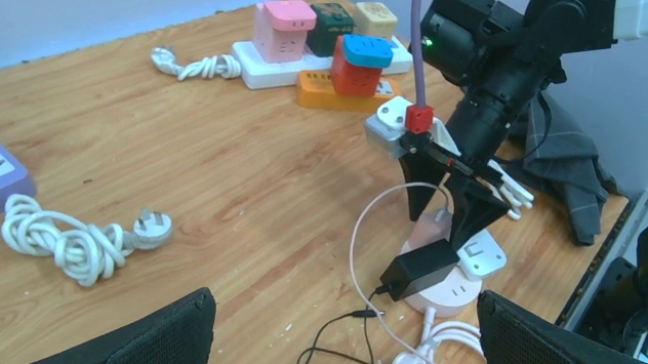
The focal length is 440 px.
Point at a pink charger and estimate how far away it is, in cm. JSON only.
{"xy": [283, 15], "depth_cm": 59.1}
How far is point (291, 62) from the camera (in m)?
0.666
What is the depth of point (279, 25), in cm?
59.1
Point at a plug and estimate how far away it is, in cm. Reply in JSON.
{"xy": [153, 226], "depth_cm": 42.8}
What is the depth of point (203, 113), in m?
0.596
